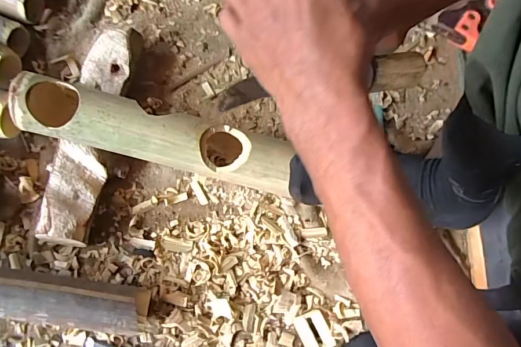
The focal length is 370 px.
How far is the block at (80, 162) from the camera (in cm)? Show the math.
Endpoints: (118, 28), (60, 245)
Real span ≈ 32.9 cm
Span in the image = √((118 - 60)² + (245 - 28)²) = 225 px
Distance = focal length × real span / span in the image = 370 × 32.9 / 225 = 54.1 cm
